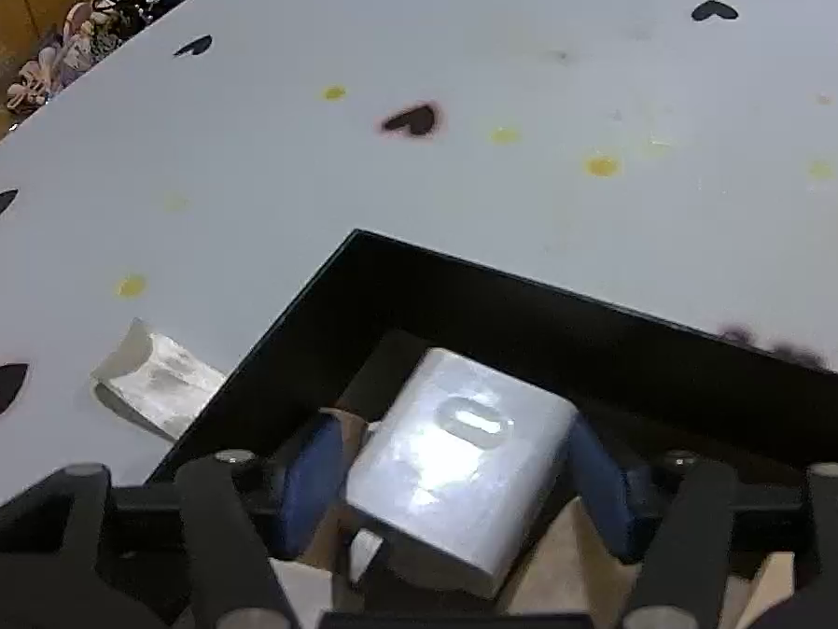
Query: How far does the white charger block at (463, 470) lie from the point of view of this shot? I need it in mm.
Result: 160 millimetres
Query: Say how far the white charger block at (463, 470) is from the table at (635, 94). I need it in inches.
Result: 9.2 inches
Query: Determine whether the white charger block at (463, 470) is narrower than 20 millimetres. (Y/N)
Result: N
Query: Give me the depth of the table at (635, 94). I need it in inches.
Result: 13.1 inches
